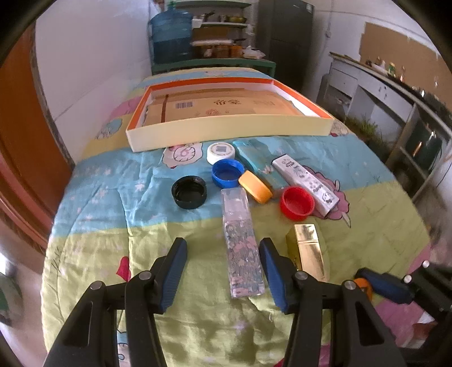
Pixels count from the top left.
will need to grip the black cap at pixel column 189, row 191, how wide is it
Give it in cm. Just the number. 3.0
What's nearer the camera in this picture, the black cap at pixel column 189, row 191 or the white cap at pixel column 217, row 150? black cap
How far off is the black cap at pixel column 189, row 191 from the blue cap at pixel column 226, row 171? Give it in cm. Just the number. 4.3
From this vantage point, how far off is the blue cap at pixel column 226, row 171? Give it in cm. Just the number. 16.8
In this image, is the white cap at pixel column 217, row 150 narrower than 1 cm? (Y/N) N.
